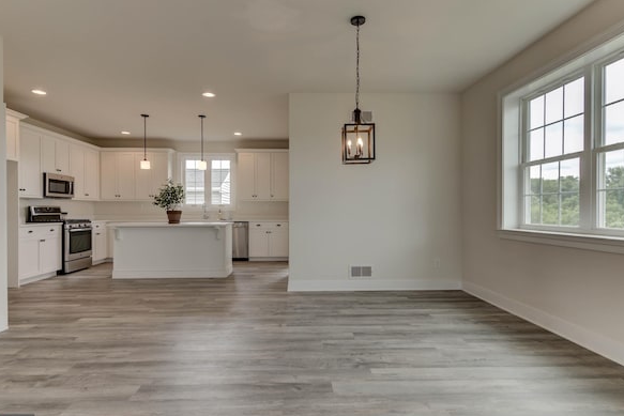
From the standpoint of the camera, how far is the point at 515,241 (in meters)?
3.43

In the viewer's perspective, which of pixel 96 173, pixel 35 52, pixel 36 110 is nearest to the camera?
pixel 35 52

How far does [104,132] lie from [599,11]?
24.5 feet

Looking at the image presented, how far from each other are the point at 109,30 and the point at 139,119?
3019mm

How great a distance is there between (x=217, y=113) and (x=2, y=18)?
2851 millimetres

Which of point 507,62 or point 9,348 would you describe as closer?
point 9,348

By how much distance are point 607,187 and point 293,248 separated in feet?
10.4

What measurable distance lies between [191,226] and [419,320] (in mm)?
3663

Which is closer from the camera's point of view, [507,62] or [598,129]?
[598,129]

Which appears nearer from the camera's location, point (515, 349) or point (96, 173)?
point (515, 349)

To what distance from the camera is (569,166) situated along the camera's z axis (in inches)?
114

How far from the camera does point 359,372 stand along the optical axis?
2.13 meters

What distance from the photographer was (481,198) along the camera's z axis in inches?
158

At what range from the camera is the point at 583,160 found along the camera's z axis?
270cm

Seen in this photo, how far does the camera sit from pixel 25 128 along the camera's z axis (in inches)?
188

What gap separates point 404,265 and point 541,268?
1624 millimetres

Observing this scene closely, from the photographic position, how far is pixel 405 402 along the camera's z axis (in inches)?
71.5

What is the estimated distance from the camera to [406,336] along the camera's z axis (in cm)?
277

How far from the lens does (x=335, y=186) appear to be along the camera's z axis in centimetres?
436

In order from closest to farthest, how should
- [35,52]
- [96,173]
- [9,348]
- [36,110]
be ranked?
[9,348]
[35,52]
[36,110]
[96,173]

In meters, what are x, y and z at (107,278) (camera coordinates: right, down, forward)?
(-3.28, 1.13, 5.06)

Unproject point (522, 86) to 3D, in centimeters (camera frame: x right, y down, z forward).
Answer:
(209, -121, 327)

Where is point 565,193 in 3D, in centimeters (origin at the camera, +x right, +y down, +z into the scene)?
(227, -13, 296)
